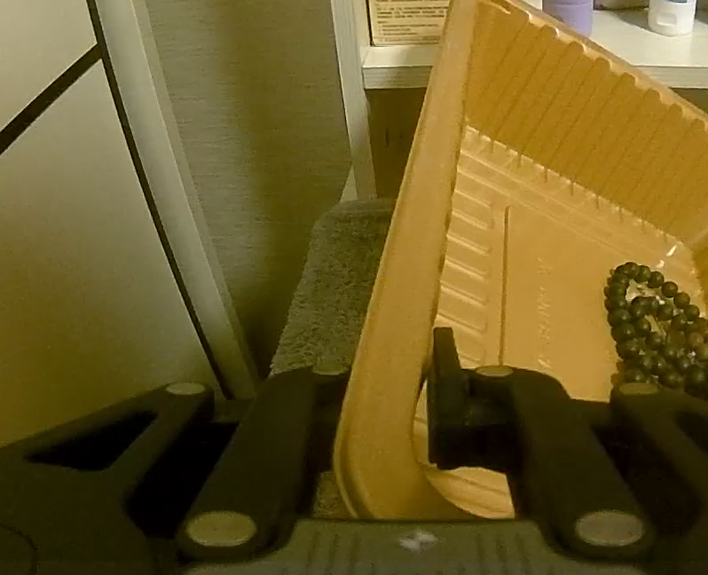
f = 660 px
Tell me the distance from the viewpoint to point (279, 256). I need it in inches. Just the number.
22.6
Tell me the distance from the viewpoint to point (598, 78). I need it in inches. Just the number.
11.7
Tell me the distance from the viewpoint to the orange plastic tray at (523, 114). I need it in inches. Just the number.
12.2
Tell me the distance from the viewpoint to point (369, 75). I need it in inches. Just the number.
13.1
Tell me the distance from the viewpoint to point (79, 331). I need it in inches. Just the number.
15.7
